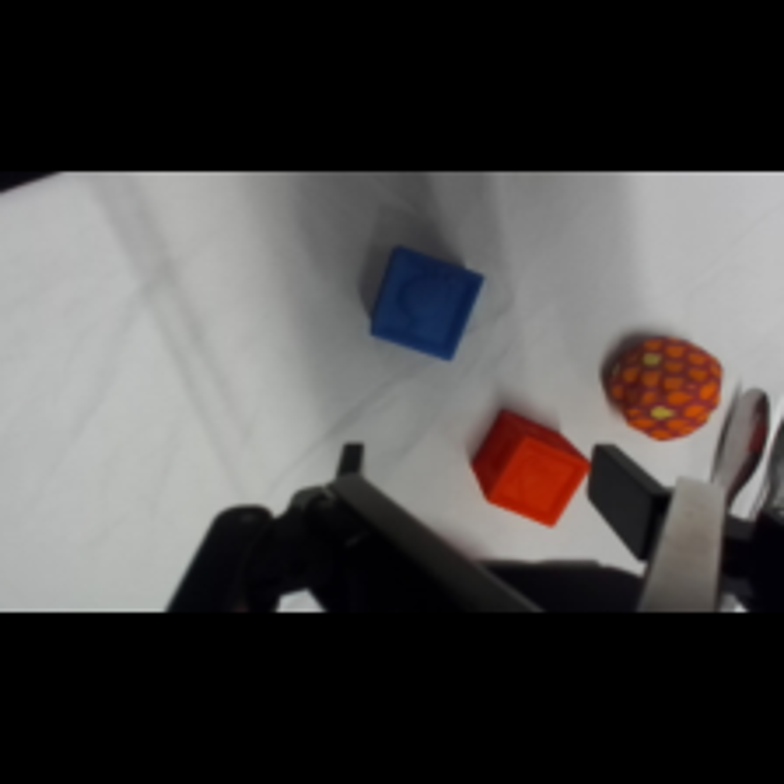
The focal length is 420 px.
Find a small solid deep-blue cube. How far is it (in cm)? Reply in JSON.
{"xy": [425, 302], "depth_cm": 26.0}
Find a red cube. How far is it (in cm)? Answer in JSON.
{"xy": [523, 467], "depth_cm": 29.4}
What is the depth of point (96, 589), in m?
0.366
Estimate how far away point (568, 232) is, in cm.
29.8
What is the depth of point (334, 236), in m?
0.292
